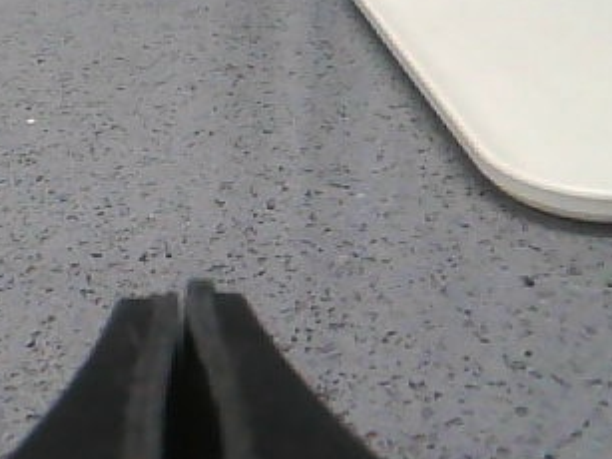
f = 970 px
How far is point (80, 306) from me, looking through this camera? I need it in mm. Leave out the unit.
253
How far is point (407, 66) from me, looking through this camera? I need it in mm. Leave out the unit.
352
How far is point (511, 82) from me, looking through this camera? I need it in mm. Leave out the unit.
360
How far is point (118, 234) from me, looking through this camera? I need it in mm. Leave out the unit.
281
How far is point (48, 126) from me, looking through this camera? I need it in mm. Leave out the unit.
336
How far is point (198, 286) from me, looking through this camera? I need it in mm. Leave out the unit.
122
